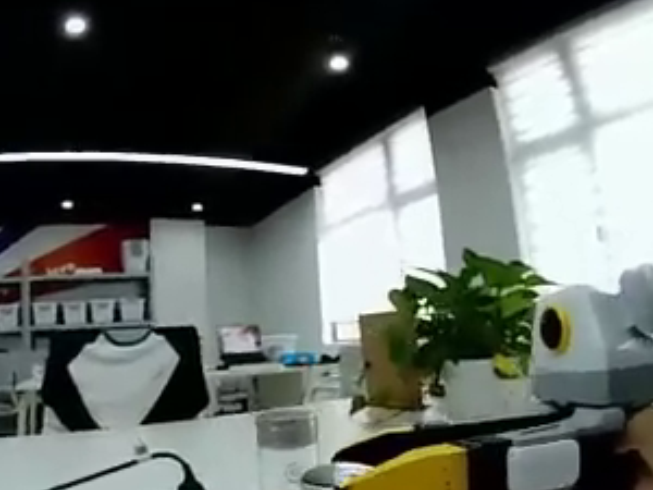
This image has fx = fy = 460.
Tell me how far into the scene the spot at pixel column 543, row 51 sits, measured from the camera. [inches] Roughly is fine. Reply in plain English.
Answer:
The z-distance from the camera to the spot at pixel column 543, row 51 is 99 in.
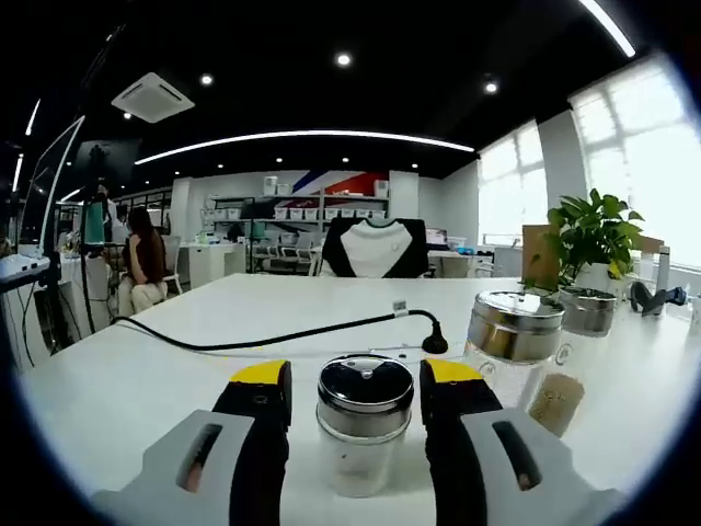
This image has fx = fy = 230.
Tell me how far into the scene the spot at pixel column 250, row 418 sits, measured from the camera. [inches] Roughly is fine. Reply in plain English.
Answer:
The z-distance from the camera to the spot at pixel column 250, row 418 is 2 in.
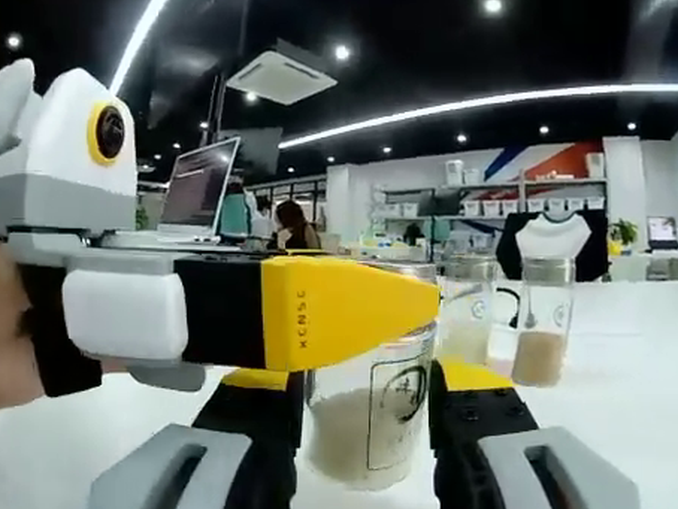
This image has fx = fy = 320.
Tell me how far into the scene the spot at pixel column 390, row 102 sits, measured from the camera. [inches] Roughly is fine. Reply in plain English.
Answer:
The z-distance from the camera to the spot at pixel column 390, row 102 is 161 in.
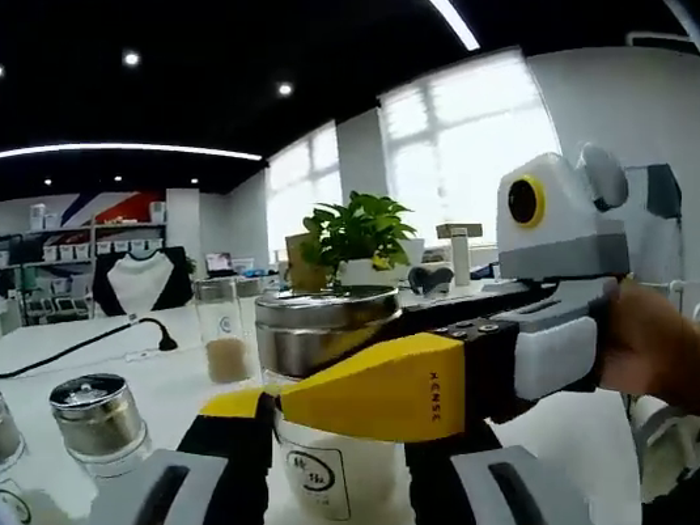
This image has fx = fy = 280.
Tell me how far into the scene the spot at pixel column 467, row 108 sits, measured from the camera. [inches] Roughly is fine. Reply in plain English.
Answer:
The z-distance from the camera to the spot at pixel column 467, row 108 is 82 in.
